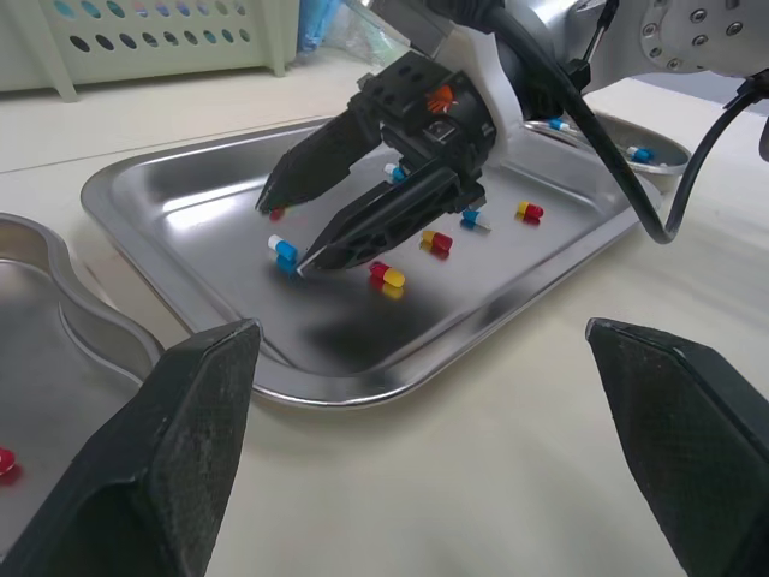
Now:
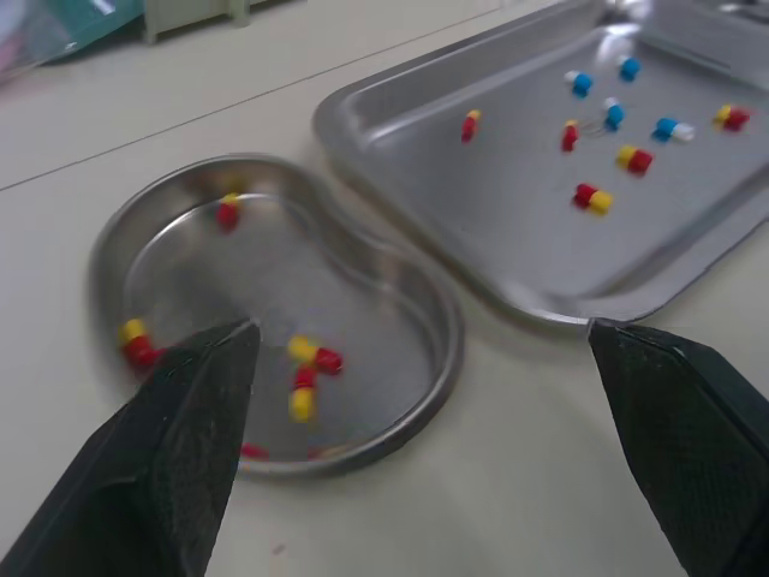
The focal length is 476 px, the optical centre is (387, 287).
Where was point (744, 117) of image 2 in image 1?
[539, 211]
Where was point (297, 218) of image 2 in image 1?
[33, 286]
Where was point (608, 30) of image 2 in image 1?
hidden
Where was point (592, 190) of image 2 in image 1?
[385, 268]
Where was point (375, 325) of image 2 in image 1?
[82, 411]
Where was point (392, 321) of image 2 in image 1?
[104, 406]
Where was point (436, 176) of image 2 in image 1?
[227, 251]
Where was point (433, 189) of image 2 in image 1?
[219, 264]
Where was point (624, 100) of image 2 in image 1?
hidden
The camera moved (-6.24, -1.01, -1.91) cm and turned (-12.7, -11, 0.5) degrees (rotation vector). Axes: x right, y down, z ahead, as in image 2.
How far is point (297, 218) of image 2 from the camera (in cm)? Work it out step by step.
Match in image 1: (33, 286)
Lens distortion: small
Without the rotation = (33, 286) rotated by (12.7, 11, -0.5) degrees = (152, 187)
Shift in x = 152 - 297 = -145 px
Pixels from centre = 152 - 387 = -235 px
Depth = (focal length * move right - pixels from centre * move ahead) / shift = (476 * (-6.24) - (-235) * (-1.91)) / (-145) = (-2970.24 - 448.85) / (-145) = -3419.09 / (-145) = 23.6 cm
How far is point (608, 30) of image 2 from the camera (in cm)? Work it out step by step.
Match in image 1: hidden, so can't triangulate
Depth ~ 36.7 cm
